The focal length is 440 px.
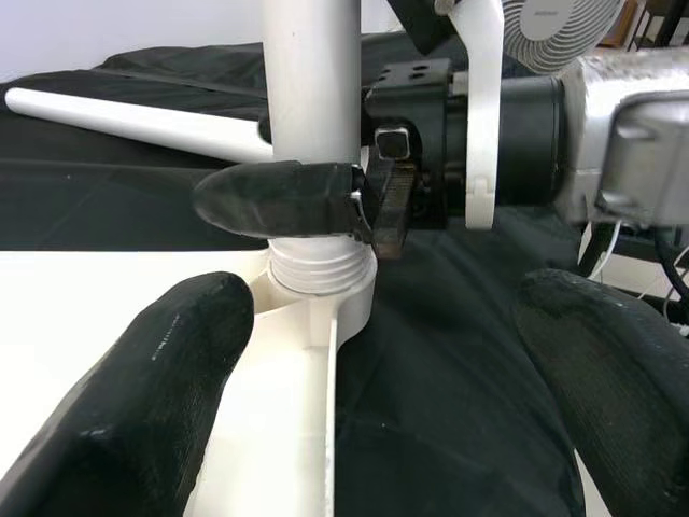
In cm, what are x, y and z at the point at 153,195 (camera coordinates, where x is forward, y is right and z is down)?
(30.0, -13.5, -4.3)

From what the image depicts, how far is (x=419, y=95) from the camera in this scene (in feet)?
0.493

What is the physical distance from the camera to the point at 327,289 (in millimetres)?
184

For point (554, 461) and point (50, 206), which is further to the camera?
point (50, 206)

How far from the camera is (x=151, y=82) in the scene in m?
0.476

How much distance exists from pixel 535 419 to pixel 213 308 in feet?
0.524

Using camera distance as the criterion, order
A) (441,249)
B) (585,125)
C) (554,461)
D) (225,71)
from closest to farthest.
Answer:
(585,125) < (554,461) < (441,249) < (225,71)

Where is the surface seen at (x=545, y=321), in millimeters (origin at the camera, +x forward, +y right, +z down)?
(86, 39, 13)

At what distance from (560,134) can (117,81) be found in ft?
1.586

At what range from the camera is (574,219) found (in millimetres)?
148

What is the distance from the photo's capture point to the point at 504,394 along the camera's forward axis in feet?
0.635

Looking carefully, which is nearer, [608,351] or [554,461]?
[608,351]

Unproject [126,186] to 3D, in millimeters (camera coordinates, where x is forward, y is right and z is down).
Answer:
(309, -158, -50)

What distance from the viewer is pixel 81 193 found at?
0.991 ft

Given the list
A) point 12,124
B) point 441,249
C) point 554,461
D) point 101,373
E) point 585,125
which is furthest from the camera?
point 12,124

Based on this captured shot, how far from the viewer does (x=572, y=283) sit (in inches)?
3.25

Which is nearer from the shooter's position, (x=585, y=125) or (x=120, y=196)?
(x=585, y=125)

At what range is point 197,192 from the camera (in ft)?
0.540

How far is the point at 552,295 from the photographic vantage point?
8.5 cm

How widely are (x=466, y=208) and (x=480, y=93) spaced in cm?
3.9

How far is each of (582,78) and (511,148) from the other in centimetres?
2.8

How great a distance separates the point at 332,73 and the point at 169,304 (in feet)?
0.361

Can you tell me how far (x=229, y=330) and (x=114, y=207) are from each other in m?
0.246
